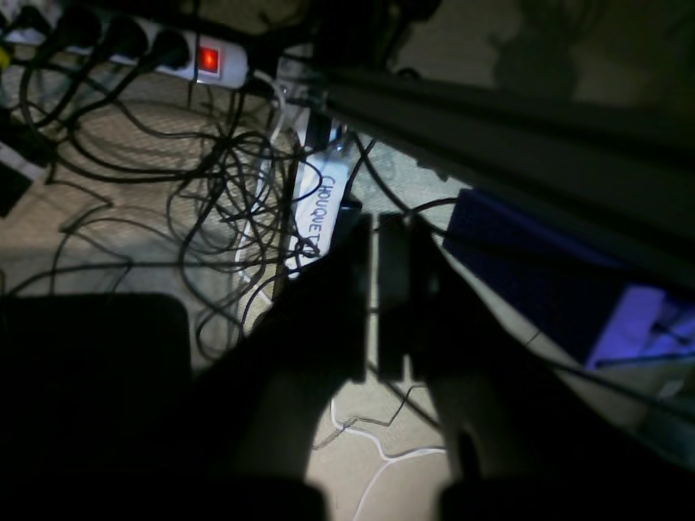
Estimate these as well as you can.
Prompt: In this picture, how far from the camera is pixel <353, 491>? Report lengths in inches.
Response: ~38.6in

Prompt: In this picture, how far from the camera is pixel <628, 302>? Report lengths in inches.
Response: ~5.2in

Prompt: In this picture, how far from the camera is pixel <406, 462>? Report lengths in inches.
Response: ~39.2in

